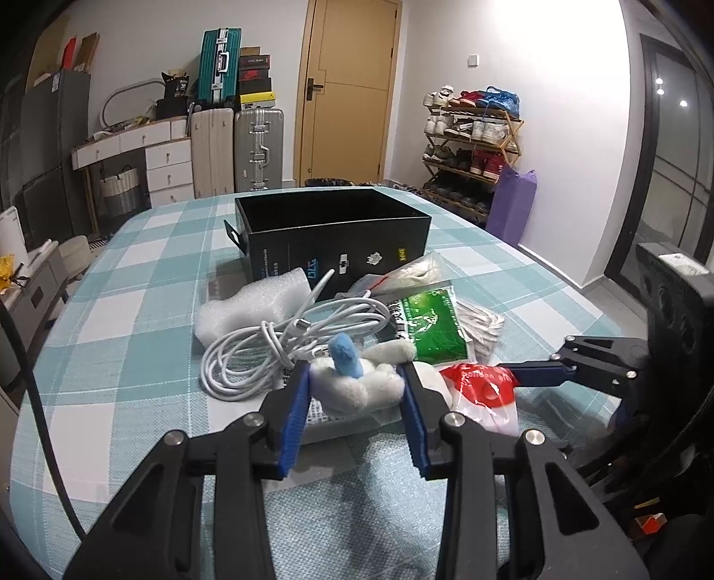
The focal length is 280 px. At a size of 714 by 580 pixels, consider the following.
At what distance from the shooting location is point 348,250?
0.225m

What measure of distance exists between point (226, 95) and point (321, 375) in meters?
2.054

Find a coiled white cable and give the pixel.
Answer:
[268, 348]

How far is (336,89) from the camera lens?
1.972 meters

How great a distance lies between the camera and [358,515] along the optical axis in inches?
4.12

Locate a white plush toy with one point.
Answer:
(357,388)

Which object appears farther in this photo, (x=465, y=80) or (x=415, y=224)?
(x=465, y=80)

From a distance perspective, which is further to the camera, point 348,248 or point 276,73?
point 276,73

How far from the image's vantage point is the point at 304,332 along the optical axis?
15.3cm

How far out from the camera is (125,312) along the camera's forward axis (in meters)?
0.201

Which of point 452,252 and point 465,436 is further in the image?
point 452,252

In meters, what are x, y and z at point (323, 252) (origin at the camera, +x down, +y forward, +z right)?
(-0.035, 0.217, -0.026)

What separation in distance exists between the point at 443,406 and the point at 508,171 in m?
1.515

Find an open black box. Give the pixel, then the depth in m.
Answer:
(335, 210), 0.321 m

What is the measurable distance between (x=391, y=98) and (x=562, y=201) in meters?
1.958

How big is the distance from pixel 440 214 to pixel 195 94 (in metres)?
1.909

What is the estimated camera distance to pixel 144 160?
131.6 centimetres

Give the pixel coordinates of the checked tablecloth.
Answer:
[134,312]

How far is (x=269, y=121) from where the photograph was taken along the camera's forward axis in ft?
5.007

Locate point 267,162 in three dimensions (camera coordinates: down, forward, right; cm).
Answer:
(-94.7, 169.3, -61.7)

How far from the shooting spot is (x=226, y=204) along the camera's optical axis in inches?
19.23
